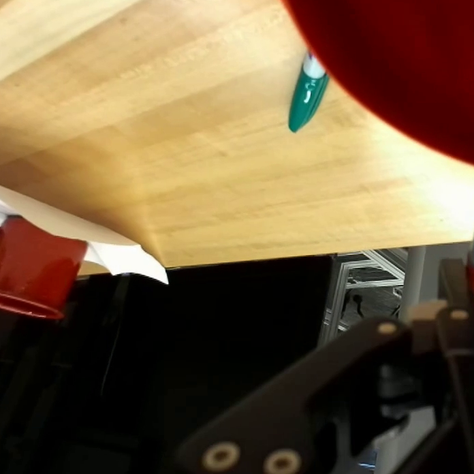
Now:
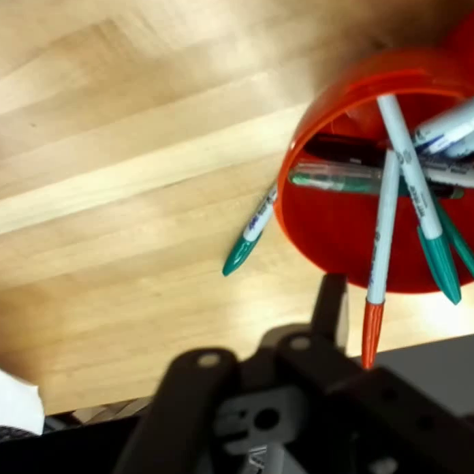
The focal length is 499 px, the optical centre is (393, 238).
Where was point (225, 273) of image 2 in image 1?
[294, 126]
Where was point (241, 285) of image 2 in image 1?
[323, 143]
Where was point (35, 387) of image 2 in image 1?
[138, 245]
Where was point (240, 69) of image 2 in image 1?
out of view
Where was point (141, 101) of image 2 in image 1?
out of view
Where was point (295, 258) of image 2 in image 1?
hidden
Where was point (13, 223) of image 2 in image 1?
[15, 57]
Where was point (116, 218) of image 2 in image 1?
[128, 46]
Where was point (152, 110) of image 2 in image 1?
out of view
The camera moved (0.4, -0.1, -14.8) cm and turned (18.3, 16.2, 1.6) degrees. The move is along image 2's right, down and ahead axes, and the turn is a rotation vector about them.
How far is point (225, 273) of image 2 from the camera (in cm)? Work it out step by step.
Same point in image 1: (294, 126)
Lens distortion: small
With the camera's turn undone = (294, 126) rotated by (-18.3, -16.2, -1.6) degrees = (136, 290)
Parallax in x = 136 - 225 = -89 px
Pixels from centre = 136 - 393 = -257 px
Depth = (focal length * move right - pixels from centre * move ahead) / parallax = (499 * 0.4 - (-257) * (-14.8)) / (-89) = (199.6 - 3803.6) / (-89) = -3604 / (-89) = 40.5 cm
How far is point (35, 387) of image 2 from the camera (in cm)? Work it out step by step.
Same point in image 1: (138, 245)
Lens distortion: small
With the camera's turn undone = (138, 245) rotated by (-18.3, -16.2, -1.6) degrees = (-103, 446)
Parallax in x = -103 - 35 = -138 px
Pixels from centre = -103 - 393 = -496 px
Depth = (focal length * move right - pixels from centre * move ahead) / parallax = (499 * 0.4 - (-496) * (-14.8)) / (-138) = (199.6 - 7340.8) / (-138) = -7141.2 / (-138) = 51.7 cm
